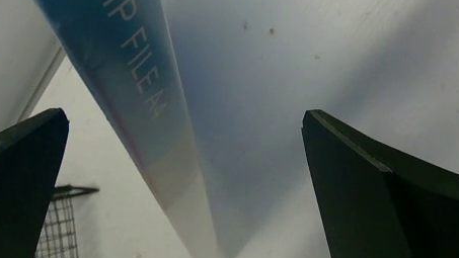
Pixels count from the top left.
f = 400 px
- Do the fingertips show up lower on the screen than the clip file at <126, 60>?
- Yes
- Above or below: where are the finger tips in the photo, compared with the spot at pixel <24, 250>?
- Above
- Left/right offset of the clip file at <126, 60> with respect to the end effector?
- Left by 0.017 metres
